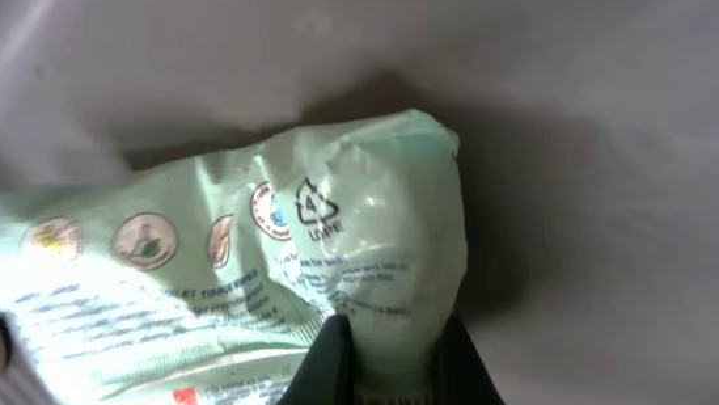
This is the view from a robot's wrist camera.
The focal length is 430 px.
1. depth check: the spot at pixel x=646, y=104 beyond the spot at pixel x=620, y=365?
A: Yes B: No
B
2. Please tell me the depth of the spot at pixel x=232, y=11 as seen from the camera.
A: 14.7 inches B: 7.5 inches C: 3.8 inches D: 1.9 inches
C
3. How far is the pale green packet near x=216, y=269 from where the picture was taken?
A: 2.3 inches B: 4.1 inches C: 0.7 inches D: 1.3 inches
B
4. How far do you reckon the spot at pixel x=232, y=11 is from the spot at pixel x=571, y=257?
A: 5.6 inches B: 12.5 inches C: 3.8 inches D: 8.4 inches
C
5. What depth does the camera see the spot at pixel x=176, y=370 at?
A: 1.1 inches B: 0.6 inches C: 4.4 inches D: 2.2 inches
C
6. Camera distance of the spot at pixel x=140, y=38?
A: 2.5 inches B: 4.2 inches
B
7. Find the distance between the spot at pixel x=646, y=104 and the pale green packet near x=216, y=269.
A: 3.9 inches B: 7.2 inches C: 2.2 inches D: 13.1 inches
A
